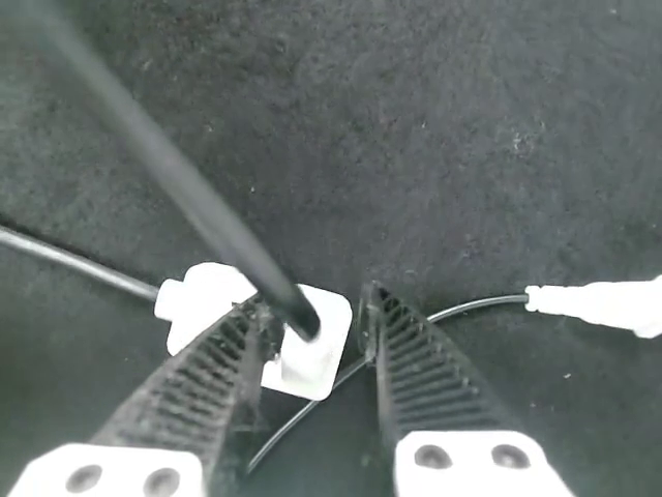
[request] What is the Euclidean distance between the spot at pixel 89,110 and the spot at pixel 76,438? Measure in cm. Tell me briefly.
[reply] The spot at pixel 89,110 and the spot at pixel 76,438 are 10.4 centimetres apart.
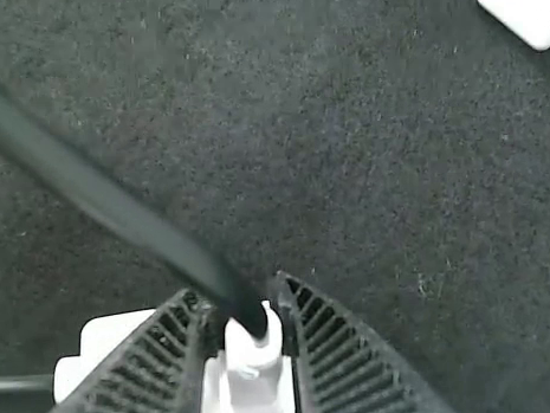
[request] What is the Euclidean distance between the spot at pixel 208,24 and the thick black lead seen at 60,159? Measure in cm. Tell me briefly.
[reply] The spot at pixel 208,24 and the thick black lead seen at 60,159 are 11.8 centimetres apart.
